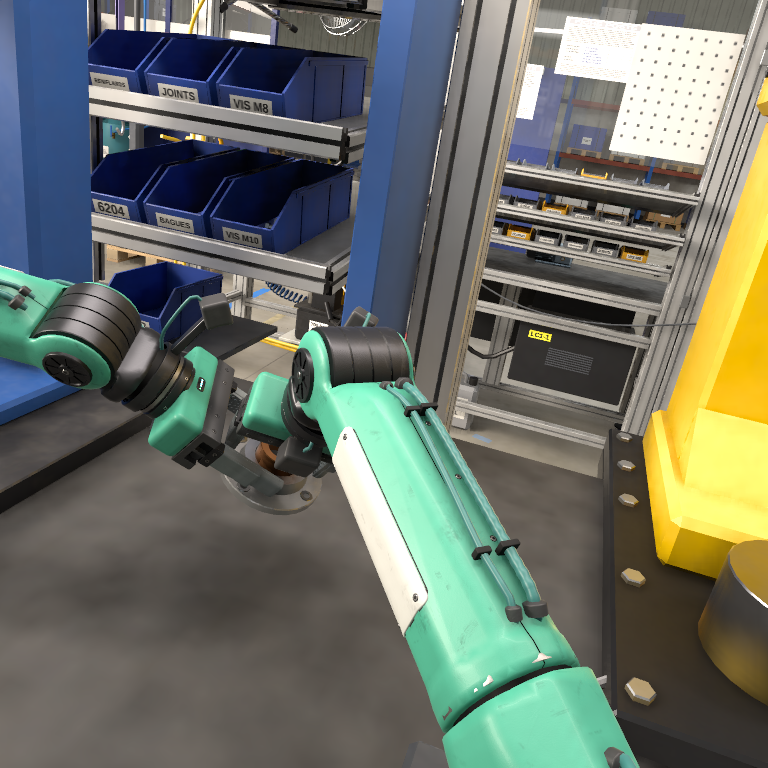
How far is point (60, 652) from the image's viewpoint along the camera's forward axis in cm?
56.5

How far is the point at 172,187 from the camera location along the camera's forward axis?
1.14m

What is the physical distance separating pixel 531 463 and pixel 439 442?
67.2 centimetres

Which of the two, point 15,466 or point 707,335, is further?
point 707,335

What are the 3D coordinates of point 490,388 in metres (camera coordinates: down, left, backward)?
(0.024, -0.571, -3.456)

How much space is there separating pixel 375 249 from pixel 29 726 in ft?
1.97

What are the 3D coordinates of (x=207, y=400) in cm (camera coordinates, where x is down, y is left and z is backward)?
(1.5, 16.3, -59.6)

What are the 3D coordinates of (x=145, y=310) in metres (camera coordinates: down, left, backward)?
(-0.169, 0.549, -1.485)

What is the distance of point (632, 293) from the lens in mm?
2915

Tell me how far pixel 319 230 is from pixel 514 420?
6.755 feet

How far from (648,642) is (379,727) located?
279 millimetres

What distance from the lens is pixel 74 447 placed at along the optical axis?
2.690ft

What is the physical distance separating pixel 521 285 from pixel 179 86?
205.5 cm

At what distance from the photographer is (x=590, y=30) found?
2468 millimetres

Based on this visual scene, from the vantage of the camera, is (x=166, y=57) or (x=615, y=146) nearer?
(x=166, y=57)

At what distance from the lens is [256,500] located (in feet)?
2.06

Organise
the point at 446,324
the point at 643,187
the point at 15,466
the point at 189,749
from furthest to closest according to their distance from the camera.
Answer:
the point at 643,187 → the point at 446,324 → the point at 15,466 → the point at 189,749

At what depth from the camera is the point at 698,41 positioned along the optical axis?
2371mm

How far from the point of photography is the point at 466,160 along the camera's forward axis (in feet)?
3.06

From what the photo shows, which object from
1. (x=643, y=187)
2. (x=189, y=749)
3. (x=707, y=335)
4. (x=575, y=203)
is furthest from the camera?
(x=575, y=203)

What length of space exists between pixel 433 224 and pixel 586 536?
0.50 meters

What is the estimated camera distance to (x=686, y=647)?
0.63 m
